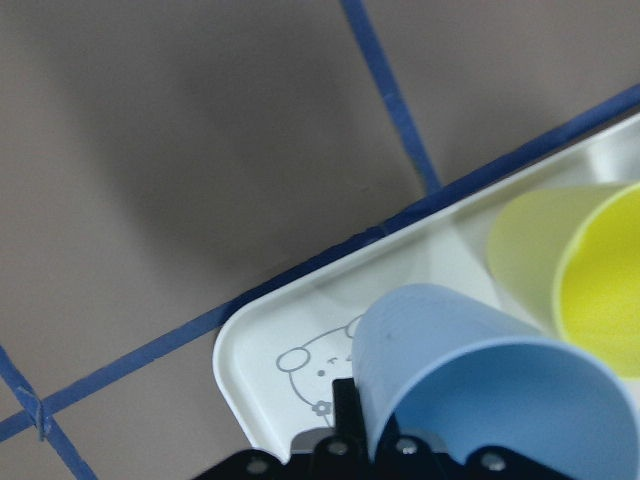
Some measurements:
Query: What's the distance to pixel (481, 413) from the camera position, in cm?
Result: About 19.1 centimetres from the camera.
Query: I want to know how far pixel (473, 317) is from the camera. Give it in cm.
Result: Estimated at 16.8 centimetres.
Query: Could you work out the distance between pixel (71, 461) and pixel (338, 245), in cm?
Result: About 18.4 centimetres, straight-line.
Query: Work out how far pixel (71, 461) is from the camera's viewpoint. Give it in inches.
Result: 9.8 inches, roughly.
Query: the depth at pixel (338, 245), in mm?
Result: Depth: 240 millimetres.
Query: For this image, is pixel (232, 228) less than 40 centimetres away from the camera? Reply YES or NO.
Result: YES
